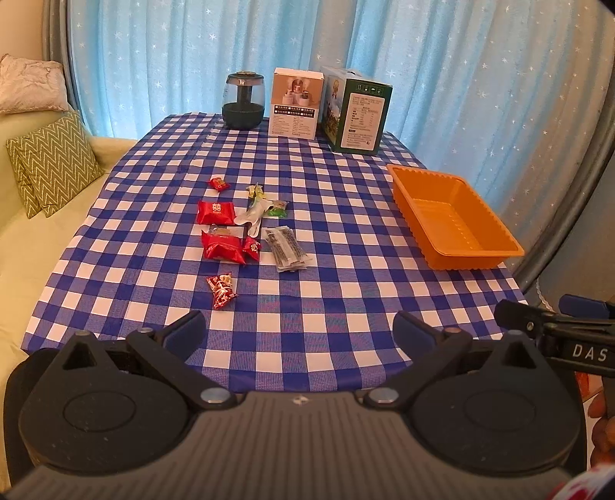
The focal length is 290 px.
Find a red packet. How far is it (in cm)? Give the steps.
Position in the image: (221, 214)
Edges: (197, 212), (235, 214)
Span in pixels = √((235 − 197)² + (214 − 212)²) = 38 px
True span ≈ 6.2 cm
Distance from the camera = focal length × true span ÷ span in pixels = 290 × 6.2 ÷ 38 = 47.3 cm
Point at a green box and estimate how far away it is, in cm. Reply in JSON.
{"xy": [355, 103], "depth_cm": 64.4}
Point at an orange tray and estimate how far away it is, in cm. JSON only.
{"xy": [456, 230], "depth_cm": 54.2}
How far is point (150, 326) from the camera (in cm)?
30.4
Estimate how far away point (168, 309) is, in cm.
32.7
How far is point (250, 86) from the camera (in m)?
0.731
